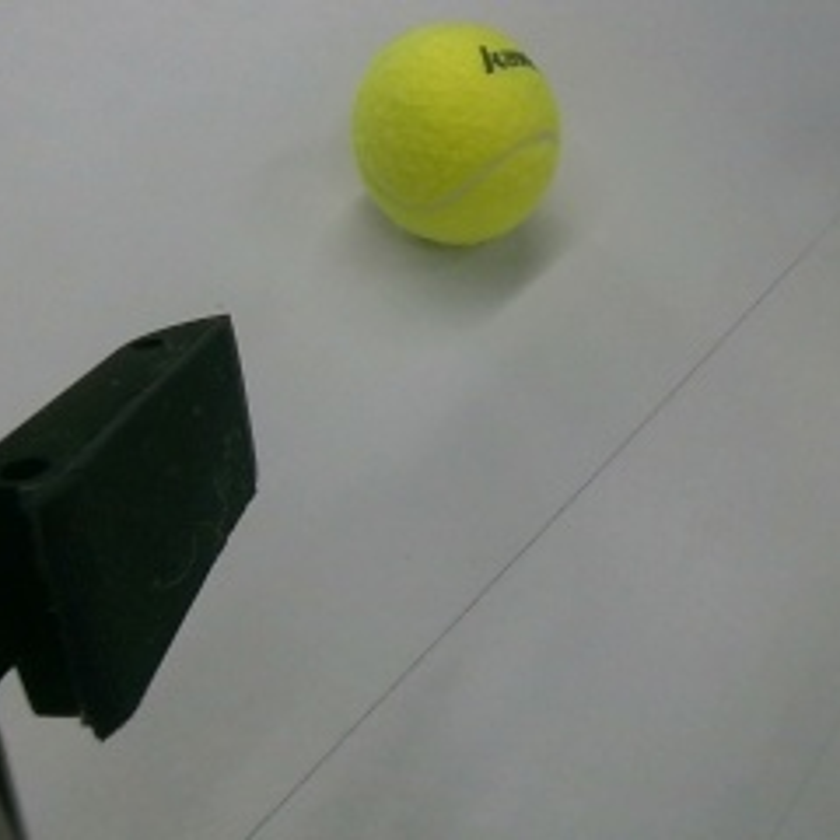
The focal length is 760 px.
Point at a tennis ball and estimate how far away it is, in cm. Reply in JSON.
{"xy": [456, 110], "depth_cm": 21.3}
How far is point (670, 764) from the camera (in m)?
0.186
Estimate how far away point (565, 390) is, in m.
0.238
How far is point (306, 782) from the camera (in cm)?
17.0
